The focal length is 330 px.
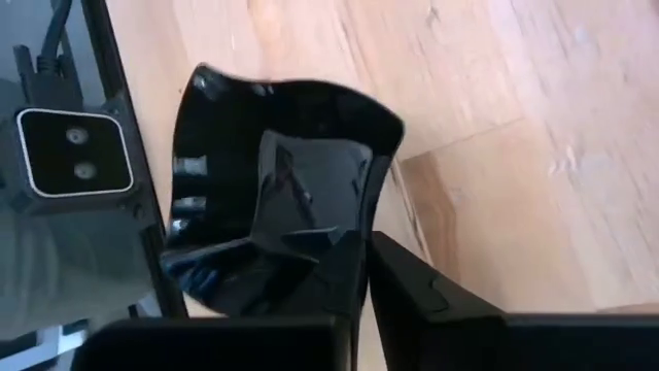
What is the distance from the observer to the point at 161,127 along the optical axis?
0.184 m

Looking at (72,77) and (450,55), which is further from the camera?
(72,77)

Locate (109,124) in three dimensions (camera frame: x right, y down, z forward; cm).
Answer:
(-12.4, -3.4, 18.1)

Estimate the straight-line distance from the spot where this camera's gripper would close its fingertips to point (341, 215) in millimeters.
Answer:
13

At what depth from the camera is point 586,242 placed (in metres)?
0.102

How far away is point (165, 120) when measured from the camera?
0.596 ft

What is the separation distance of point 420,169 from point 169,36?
150 mm

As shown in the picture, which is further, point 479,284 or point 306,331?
point 479,284

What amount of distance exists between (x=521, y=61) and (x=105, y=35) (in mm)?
224

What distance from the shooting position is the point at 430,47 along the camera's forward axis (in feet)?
0.389

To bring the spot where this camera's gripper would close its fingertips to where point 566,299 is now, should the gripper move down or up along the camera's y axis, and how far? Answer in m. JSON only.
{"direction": "down", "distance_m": 0.017}

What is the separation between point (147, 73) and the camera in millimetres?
186

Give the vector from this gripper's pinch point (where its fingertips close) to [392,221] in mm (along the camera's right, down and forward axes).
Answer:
(11, -5, 19)

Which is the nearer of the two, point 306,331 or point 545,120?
point 306,331

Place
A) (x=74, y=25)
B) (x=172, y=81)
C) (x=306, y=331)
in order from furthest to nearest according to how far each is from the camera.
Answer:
(x=74, y=25) > (x=172, y=81) > (x=306, y=331)

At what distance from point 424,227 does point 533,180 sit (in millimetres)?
39

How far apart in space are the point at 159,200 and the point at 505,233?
17.4 centimetres

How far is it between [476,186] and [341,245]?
0.178 ft

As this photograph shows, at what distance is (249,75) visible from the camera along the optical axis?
0.508 feet

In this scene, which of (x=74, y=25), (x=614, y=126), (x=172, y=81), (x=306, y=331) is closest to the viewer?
(x=306, y=331)

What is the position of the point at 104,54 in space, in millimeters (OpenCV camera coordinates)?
(-139, -79, 198)

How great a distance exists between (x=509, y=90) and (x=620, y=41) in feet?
0.099

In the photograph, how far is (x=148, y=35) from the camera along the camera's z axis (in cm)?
18.4

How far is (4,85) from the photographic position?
0.546 ft

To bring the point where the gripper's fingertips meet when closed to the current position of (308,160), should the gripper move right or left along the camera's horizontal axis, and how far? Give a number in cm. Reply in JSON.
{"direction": "left", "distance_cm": 2.0}

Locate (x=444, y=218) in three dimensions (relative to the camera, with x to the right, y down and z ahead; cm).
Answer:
(3.9, 1.2, 12.0)

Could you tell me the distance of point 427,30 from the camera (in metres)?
0.119
